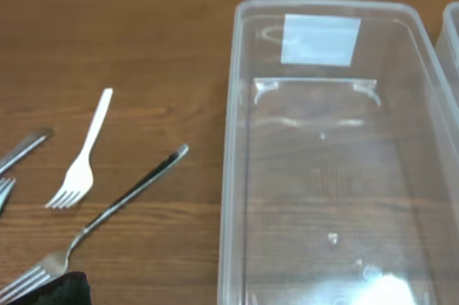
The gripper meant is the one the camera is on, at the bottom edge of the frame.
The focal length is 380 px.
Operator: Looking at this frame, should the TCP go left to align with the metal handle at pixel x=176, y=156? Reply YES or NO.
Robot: YES
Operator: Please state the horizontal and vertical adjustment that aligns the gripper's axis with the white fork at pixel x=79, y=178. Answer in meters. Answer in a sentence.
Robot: In the tool frame, pointing the fingers straight at the white fork at pixel x=79, y=178 calls for a shift of 0.190 m to the left and 0.108 m down.
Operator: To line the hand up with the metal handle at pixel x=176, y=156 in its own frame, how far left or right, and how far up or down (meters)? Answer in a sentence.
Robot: The sideways and vertical offset from the gripper's axis to the metal handle at pixel x=176, y=156 is 0.103 m to the left and 0.098 m down.
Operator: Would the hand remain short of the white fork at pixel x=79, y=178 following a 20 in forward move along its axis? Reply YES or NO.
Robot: NO
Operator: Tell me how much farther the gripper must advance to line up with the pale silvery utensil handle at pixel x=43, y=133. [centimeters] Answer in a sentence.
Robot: The forward distance from the fingertips along the gripper's axis to the pale silvery utensil handle at pixel x=43, y=133 is 29.3 cm.
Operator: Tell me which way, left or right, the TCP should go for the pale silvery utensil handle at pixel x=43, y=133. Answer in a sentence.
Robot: In this image, the pale silvery utensil handle at pixel x=43, y=133 sits on the gripper's left.
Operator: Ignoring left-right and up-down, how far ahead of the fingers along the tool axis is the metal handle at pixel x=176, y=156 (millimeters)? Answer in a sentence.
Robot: The along-axis distance from the fingertips to the metal handle at pixel x=176, y=156 works out to 277 mm.
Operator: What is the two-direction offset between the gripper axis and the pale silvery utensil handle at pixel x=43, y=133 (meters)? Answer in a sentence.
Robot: To center the pale silvery utensil handle at pixel x=43, y=133 on the tool axis, the gripper moves 0.244 m to the left and 0.080 m down.
